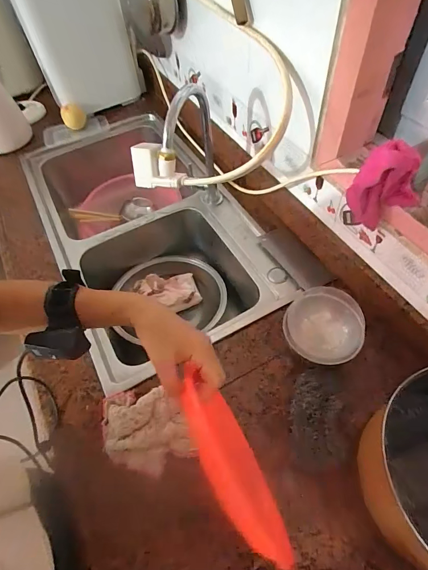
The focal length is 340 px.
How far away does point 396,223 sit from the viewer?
51.3 centimetres

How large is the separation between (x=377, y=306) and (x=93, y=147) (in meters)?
0.915

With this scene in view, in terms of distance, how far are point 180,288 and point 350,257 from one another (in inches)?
16.01

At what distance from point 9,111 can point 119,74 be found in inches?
12.73

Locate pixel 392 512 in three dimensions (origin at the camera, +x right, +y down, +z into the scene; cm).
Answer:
(23.2, 29.7, 44.8)

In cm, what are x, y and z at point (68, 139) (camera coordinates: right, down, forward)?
(-43.4, -43.4, 102.5)

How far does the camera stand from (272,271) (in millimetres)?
701

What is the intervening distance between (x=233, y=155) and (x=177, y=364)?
2.061 ft

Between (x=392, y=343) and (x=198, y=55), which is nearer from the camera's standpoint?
(x=392, y=343)

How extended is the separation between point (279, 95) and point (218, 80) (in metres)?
0.217

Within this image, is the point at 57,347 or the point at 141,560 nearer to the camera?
the point at 57,347

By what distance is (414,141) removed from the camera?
0.585 m

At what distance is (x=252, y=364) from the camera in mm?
592

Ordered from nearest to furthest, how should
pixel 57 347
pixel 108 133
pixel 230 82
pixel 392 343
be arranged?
1. pixel 57 347
2. pixel 392 343
3. pixel 230 82
4. pixel 108 133

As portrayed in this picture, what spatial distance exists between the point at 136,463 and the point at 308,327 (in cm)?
34.5

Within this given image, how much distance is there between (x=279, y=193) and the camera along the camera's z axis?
75.3 cm

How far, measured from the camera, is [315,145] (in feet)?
1.947

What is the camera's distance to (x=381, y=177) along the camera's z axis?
471 mm

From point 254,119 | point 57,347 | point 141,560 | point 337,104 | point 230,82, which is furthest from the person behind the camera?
point 230,82

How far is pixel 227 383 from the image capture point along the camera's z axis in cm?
56.9

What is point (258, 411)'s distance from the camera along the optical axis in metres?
0.547

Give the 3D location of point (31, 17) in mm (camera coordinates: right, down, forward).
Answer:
(-482, -707, 911)

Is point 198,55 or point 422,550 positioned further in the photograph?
point 198,55
